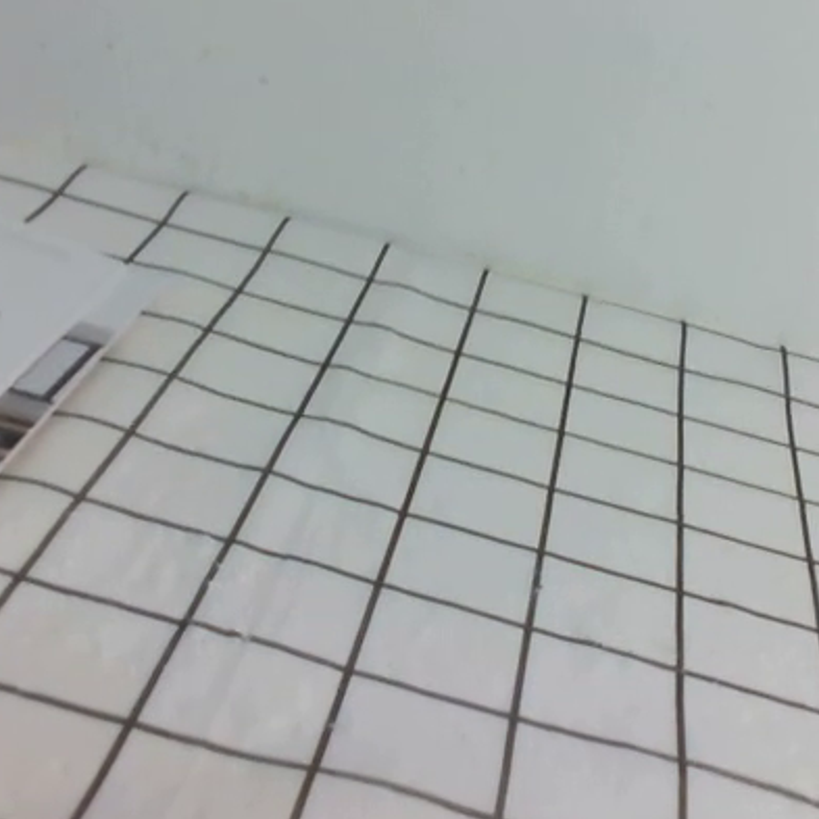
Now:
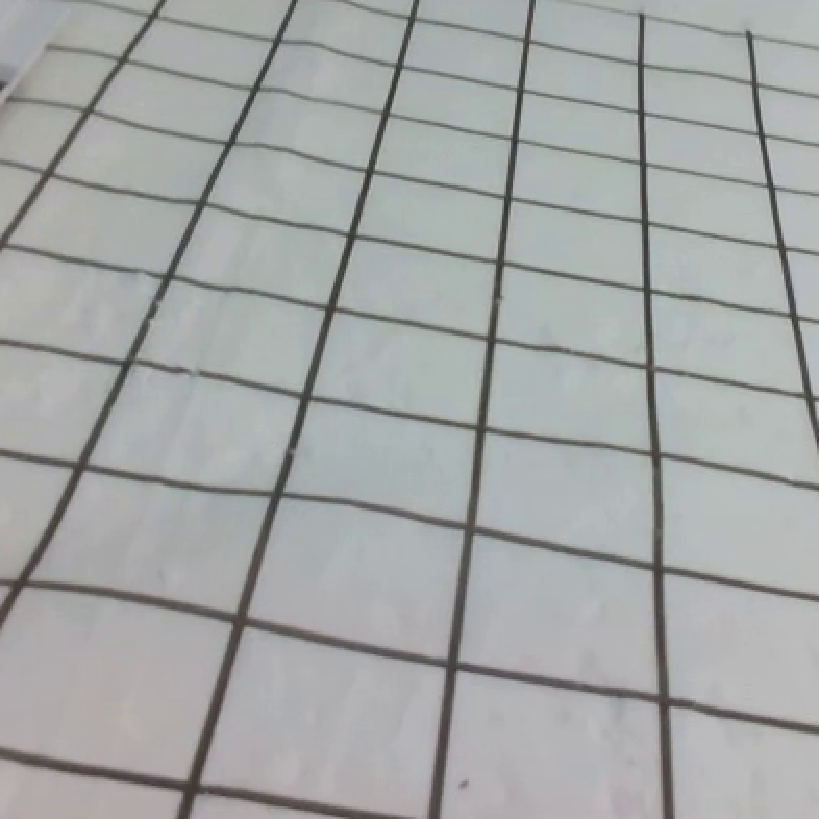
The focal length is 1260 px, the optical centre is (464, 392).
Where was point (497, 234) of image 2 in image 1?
[539, 523]
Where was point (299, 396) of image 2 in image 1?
[342, 670]
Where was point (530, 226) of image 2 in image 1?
[571, 517]
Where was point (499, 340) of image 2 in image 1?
[535, 629]
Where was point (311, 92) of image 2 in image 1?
[376, 372]
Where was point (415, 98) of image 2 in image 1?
[471, 385]
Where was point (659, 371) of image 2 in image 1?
[688, 675]
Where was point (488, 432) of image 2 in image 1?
[520, 722]
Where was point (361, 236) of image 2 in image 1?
[412, 515]
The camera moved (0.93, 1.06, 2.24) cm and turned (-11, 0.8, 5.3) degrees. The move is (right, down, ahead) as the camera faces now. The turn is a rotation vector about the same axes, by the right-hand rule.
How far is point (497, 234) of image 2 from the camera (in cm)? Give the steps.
Same point in image 1: (539, 523)
Lens distortion: small
Without the rotation = (539, 523) rotated by (11, -0.8, -5.3) degrees = (522, 274)
Shift in y = 274 - 234 = 40 px
Pixels from centre = 274 - 392 = -118 px
Depth = (focal length * move down - pixels from centre * move ahead) / shift = (1260 * 1.06 - (-118) * 2.24) / 40 = (1335.6 - (-264.32)) / 40 = 1599.92 / 40 = 40.0 cm
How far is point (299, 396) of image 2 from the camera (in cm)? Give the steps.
Same point in image 1: (342, 670)
Lens distortion: small
Without the rotation = (342, 670) rotated by (11, -0.8, -5.3) degrees = (342, 435)
Shift in x = 342 - 299 = 43 px
Pixels from centre = 342 - 464 = -122 px
Depth = (focal length * move right - pixels from centre * move ahead) / shift = (1260 * 0.93 - (-122) * 2.24) / 43 = (1171.8 - (-273.28)) / 43 = 1445.08 / 43 = 33.6 cm
